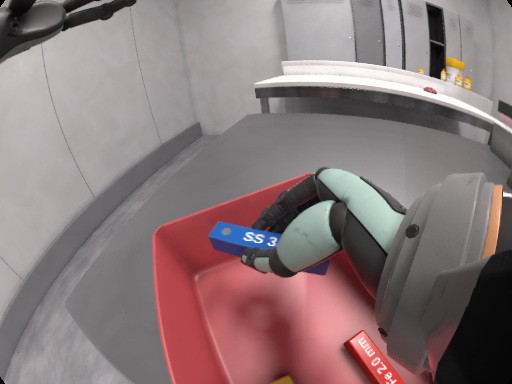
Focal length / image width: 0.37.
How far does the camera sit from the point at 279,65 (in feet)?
6.732

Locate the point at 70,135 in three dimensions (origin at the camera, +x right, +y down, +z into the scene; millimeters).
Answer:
(-1666, -507, 1073)

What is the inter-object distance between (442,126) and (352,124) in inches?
67.21

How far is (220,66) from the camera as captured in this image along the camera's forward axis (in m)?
2.257

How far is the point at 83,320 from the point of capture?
0.153 metres

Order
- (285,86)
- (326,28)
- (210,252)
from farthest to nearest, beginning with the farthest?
(326,28) > (285,86) > (210,252)

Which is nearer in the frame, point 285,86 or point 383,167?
point 383,167

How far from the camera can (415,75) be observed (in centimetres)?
107.0

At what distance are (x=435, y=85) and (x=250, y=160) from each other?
2008mm

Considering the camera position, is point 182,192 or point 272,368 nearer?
point 272,368

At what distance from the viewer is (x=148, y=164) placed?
2.042 meters

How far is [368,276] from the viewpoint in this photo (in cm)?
5.1

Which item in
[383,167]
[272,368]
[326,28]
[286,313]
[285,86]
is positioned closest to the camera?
[272,368]

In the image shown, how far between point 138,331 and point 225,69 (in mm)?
2850

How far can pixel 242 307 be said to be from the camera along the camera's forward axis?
0.603 feet

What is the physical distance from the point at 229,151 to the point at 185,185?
17.7 cm

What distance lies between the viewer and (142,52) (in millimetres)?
1582

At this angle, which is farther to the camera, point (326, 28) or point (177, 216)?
point (326, 28)

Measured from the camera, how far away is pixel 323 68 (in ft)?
4.509

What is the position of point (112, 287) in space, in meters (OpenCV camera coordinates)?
(-0.220, 0.147, 0.208)

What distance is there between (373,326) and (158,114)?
8.780 feet

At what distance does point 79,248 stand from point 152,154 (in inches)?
54.88

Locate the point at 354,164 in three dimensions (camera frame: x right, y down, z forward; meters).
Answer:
(0.228, -0.064, 0.398)
